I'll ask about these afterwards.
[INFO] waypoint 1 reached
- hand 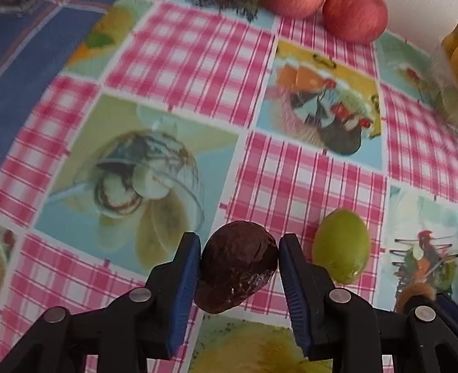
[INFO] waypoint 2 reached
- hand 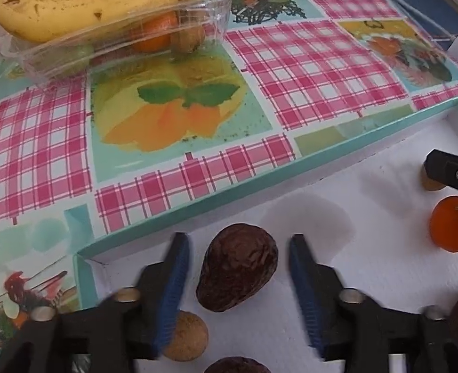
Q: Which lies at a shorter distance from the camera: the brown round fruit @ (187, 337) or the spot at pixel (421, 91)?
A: The brown round fruit @ (187, 337) is closer to the camera.
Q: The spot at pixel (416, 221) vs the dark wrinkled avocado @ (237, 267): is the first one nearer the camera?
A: no
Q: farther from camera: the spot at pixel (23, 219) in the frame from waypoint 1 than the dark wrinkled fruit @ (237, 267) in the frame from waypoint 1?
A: yes
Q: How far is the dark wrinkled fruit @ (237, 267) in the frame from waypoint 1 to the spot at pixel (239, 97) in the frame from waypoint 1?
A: Close to 147 millimeters.
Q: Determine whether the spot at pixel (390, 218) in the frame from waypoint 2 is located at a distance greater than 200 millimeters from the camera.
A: no
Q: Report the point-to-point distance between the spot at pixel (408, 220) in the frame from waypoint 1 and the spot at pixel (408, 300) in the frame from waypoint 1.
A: 99 millimeters
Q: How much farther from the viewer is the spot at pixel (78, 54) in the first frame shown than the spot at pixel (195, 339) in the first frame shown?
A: Roughly 56 millimeters.
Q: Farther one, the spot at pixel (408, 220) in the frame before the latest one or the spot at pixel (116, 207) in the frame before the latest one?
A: The spot at pixel (408, 220) in the frame before the latest one, by depth.
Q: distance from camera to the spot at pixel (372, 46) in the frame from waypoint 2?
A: About 229 millimeters from the camera.
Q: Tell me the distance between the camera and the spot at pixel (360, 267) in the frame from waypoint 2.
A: The camera is 146 millimeters from the spot at pixel (360, 267) in the frame from waypoint 2.
